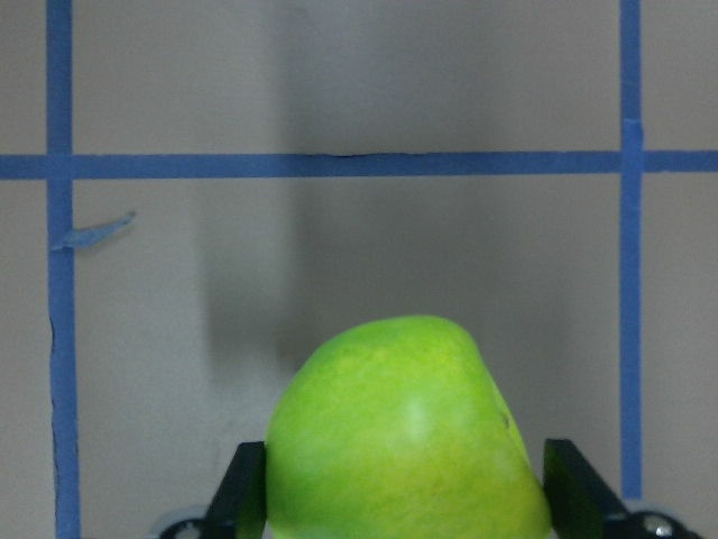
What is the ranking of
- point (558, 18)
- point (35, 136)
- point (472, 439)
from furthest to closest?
1. point (558, 18)
2. point (35, 136)
3. point (472, 439)

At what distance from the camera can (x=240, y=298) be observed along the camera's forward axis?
0.691ft

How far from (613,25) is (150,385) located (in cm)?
24.6

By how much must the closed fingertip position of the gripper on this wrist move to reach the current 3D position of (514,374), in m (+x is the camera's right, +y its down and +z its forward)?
(0.053, -0.013, 0.063)

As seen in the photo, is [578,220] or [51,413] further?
[578,220]

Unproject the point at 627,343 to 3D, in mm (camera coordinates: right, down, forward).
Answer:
(116, 31, 228)

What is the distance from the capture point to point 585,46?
224mm

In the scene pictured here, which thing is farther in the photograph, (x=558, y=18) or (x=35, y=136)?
(x=558, y=18)

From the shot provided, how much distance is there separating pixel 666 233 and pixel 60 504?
0.28 meters

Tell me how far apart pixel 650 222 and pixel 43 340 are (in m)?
0.26

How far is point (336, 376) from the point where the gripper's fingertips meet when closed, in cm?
3.2

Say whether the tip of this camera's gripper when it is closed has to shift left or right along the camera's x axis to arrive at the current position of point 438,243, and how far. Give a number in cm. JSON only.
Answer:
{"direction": "right", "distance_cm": 2.0}

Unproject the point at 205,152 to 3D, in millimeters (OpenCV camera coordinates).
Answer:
(-62, -48, 208)

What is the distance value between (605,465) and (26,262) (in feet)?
0.83

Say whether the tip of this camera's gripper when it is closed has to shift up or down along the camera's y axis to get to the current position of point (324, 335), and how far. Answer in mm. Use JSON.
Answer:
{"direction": "up", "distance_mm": 31}

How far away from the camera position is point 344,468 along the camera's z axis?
0.15m

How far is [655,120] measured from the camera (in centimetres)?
22.7

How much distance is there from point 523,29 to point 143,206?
17.4cm

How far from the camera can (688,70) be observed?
22.9 centimetres

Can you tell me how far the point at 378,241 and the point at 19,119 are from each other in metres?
0.15

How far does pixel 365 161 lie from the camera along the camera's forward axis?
21.5 cm

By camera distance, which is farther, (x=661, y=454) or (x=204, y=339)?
(x=661, y=454)

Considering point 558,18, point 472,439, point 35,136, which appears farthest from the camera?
point 558,18

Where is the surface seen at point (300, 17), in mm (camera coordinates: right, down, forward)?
(-25, -103, 211)

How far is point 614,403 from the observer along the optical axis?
22.8 cm

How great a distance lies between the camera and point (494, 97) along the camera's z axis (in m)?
0.22

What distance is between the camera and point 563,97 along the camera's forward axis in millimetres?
223
